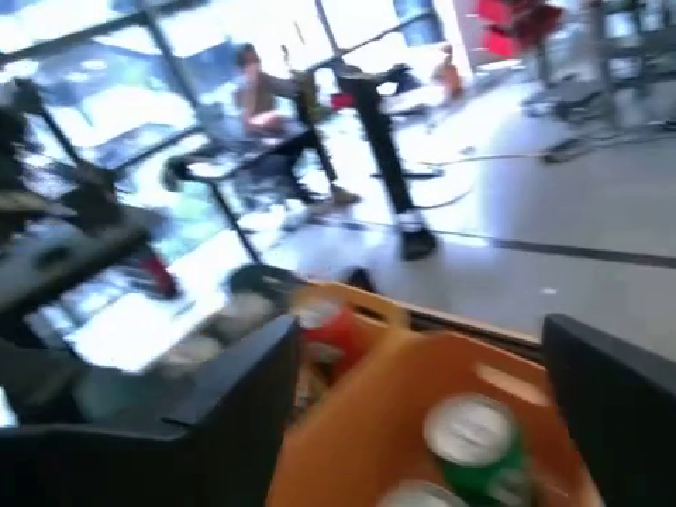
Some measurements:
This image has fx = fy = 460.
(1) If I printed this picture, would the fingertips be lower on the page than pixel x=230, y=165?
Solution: yes
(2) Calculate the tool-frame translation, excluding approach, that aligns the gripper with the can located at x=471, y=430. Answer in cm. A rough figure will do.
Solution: 5 centimetres to the right, 16 centimetres down
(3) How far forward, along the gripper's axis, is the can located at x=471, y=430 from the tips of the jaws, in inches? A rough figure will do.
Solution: ~6 inches
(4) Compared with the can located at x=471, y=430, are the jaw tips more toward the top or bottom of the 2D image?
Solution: top
